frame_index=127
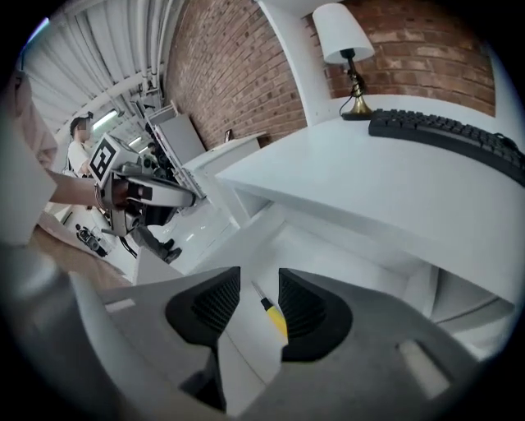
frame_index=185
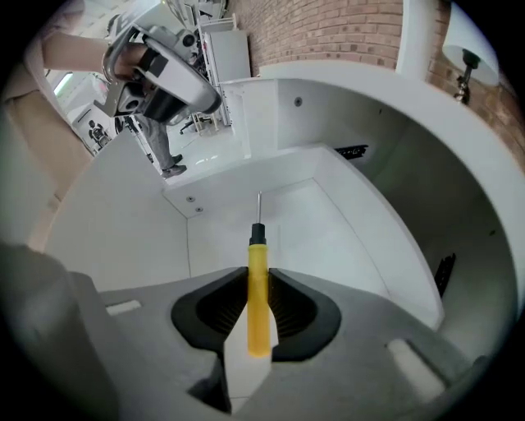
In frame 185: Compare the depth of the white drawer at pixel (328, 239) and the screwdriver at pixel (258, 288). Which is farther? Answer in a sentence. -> As for the white drawer at pixel (328, 239) and the screwdriver at pixel (258, 288), the farther away is the white drawer.
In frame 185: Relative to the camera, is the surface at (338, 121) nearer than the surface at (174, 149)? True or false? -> True
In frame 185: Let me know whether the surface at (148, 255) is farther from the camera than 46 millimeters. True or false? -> True
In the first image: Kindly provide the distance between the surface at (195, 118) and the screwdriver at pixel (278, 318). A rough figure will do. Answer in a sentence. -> The vector from the surface at (195, 118) to the screwdriver at pixel (278, 318) has a length of 2427 millimeters.
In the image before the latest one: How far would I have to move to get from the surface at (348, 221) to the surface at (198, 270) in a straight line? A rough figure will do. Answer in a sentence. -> Measured point to point, the surface at (348, 221) and the surface at (198, 270) are 267 millimeters apart.
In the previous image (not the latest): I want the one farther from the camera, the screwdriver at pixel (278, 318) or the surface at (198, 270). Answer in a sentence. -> Between the screwdriver at pixel (278, 318) and the surface at (198, 270), the one lying at greater depth is the surface at (198, 270).
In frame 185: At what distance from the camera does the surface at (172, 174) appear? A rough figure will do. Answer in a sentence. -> The distance between the lens and the surface at (172, 174) is 1169 millimeters.
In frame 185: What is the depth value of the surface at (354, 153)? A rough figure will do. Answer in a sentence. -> The distance between the camera and the surface at (354, 153) comes out to 234 millimeters.
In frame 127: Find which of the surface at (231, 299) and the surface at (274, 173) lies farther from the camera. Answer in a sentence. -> Between the surface at (231, 299) and the surface at (274, 173), the object deeper in the scene is the surface at (274, 173).
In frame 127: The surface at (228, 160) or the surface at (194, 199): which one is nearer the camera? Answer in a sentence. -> The nearer to the camera, of the surface at (228, 160) and the surface at (194, 199), is the surface at (194, 199).
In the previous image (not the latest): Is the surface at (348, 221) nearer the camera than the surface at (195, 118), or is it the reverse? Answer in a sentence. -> Between the surface at (195, 118) and the surface at (348, 221), the nearer to the camera turns out to be the surface at (348, 221).
